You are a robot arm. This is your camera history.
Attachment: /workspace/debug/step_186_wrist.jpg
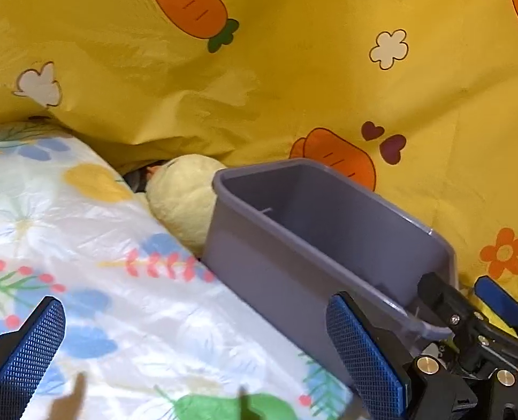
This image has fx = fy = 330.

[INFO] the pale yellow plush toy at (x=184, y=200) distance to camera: 39.3cm.
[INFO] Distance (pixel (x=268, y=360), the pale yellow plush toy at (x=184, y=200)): 23.1cm.
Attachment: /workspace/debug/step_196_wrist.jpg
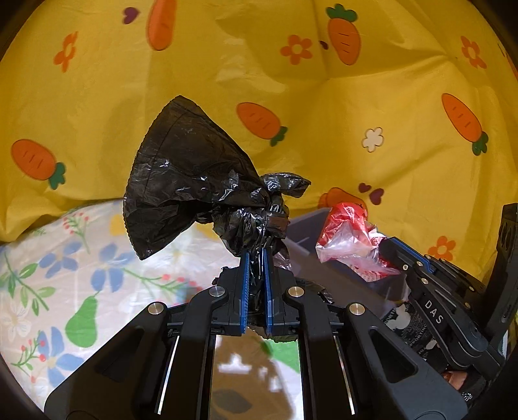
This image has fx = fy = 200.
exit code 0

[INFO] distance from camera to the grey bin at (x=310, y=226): 40.7cm.
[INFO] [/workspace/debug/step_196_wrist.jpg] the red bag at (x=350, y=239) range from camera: 15.8cm.
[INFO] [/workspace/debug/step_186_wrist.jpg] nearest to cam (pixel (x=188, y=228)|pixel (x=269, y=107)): Pixel (x=188, y=228).
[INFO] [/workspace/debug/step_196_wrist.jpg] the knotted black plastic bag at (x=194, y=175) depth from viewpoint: 10.2cm.
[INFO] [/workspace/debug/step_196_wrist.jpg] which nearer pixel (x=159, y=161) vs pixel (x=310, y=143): Pixel (x=159, y=161).
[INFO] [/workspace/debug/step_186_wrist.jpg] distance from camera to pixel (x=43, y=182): 26.4cm.
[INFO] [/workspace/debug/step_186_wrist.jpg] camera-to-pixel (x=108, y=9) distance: 32.4cm.
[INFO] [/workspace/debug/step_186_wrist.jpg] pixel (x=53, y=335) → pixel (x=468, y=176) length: 51.7cm.
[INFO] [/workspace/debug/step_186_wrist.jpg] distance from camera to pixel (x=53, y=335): 8.9cm.
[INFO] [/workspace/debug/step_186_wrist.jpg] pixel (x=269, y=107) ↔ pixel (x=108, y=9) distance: 31.9cm.
